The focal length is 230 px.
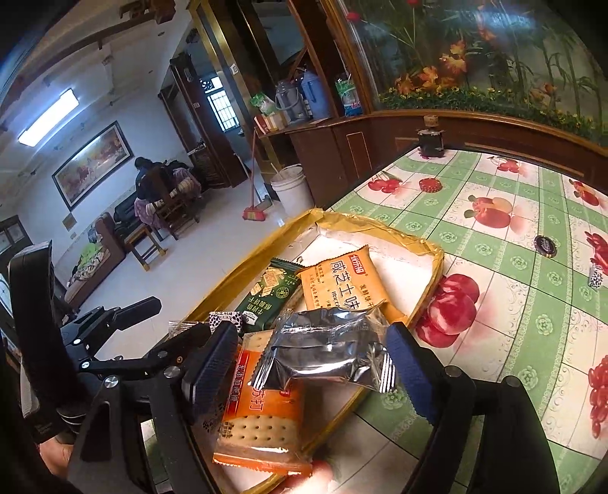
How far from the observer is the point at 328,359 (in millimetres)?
127

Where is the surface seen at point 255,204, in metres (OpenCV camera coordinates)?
(-0.601, -0.631, 2.487)

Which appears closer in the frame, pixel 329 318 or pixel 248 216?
pixel 329 318

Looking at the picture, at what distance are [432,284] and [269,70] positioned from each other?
7.348 feet

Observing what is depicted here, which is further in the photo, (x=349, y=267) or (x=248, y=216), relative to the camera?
(x=248, y=216)

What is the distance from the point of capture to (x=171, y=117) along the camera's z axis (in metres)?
3.402

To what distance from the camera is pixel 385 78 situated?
97.1cm

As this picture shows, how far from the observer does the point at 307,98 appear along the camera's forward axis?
1.298 meters

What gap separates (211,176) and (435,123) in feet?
13.546

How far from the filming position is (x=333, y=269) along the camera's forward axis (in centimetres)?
21.9

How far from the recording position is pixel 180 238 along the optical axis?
2728 millimetres

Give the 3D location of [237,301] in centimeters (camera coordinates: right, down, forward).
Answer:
(-8.7, 4.8, 26.9)

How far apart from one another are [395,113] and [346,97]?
348 mm

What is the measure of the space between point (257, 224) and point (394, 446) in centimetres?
219.6

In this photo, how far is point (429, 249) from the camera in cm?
20.5

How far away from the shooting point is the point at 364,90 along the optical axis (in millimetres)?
1049

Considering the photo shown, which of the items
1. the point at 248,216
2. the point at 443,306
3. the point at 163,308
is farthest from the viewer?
the point at 248,216
